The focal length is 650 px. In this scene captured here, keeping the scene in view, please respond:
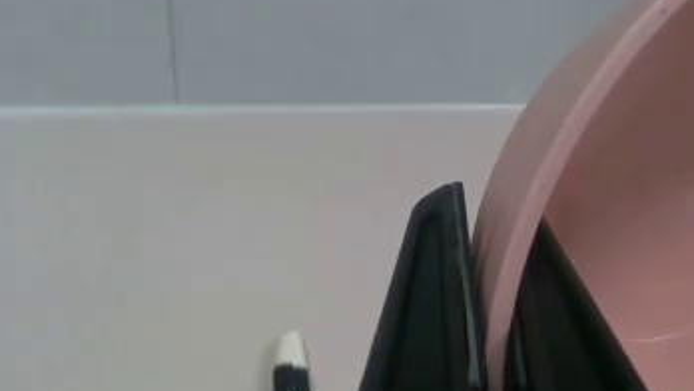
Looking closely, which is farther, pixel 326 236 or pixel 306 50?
pixel 306 50

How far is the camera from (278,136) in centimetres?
59.4

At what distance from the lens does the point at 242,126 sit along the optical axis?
0.599 metres

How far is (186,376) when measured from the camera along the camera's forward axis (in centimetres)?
39.8

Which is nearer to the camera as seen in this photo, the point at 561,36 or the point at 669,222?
the point at 669,222

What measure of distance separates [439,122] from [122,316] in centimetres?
35.8

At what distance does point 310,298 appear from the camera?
0.458 metres

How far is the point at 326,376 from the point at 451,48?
35.5 cm

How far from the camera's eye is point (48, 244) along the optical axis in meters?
0.464

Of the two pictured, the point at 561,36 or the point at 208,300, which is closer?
the point at 208,300

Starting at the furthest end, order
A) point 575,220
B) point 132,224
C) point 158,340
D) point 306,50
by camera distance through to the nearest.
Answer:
1. point 306,50
2. point 132,224
3. point 158,340
4. point 575,220

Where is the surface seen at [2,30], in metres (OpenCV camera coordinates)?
(-0.261, -0.124, 0.543)

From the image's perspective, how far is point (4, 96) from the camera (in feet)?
1.888

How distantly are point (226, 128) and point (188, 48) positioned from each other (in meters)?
0.072

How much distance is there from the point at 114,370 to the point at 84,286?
7.0 cm

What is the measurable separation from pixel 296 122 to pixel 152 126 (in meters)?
0.123

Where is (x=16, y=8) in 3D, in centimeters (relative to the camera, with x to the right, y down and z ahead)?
(-24.6, -13.9, 53.5)

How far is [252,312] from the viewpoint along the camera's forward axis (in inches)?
17.40

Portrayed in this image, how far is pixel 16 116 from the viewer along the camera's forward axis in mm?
561

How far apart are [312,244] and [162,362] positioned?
14.3 cm

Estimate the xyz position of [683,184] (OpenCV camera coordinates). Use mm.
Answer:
(71, -3, 130)

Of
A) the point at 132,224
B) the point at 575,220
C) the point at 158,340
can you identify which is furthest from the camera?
the point at 132,224

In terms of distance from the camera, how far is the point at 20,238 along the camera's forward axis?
464mm
